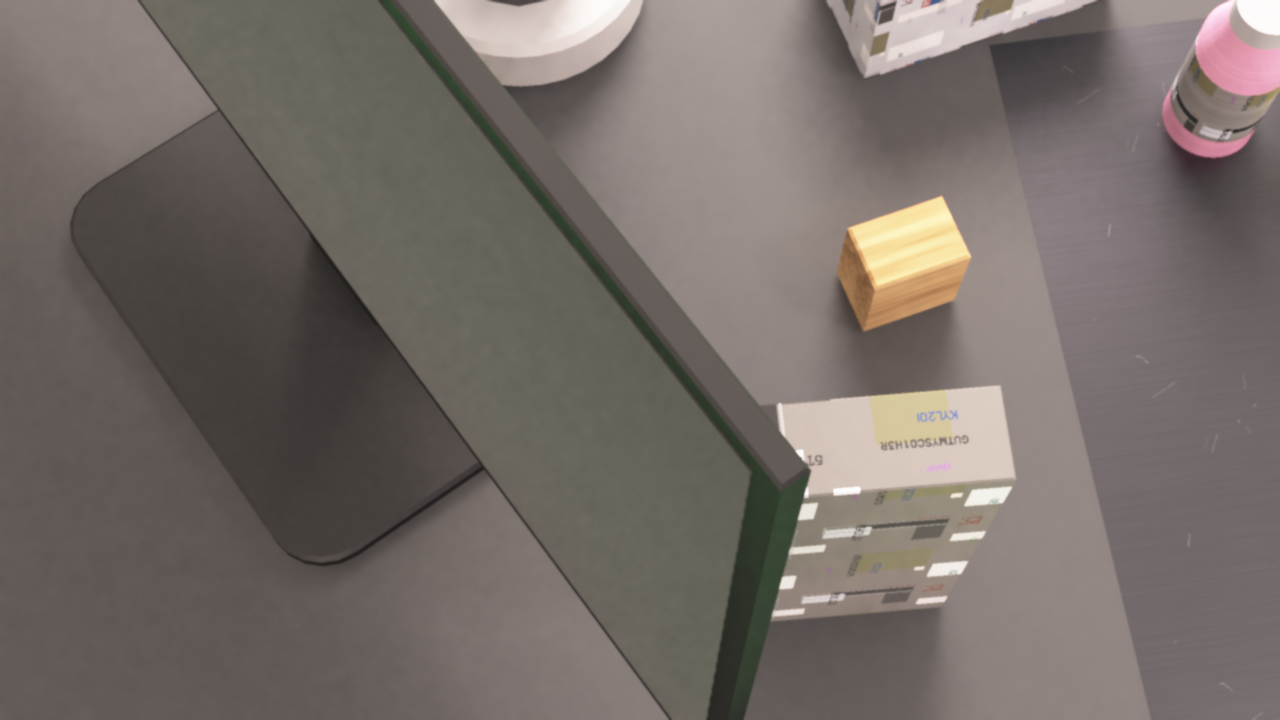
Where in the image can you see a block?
[902,263]

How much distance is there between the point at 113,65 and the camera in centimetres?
94.6

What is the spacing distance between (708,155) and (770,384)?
11.9 centimetres

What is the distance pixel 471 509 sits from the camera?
86.5 cm

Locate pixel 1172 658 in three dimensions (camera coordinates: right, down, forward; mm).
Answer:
(228, 128, 841)

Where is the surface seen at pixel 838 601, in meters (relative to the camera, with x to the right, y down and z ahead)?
(0.083, 0.101, 0.823)

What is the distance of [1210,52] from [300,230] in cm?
41.7

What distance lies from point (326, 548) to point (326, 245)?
141mm

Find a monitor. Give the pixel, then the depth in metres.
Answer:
[465, 312], 0.600 metres

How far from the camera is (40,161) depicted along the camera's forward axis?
92.7 centimetres

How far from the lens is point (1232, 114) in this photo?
35.06 inches

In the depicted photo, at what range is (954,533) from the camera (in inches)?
29.16

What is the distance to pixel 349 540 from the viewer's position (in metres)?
0.849

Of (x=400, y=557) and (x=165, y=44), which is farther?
(x=165, y=44)

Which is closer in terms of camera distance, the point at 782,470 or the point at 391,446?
the point at 782,470

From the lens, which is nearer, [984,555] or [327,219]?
[327,219]

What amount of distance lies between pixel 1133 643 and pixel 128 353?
0.464m

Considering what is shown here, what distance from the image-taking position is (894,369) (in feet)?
2.919

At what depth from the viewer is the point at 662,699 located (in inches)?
28.46
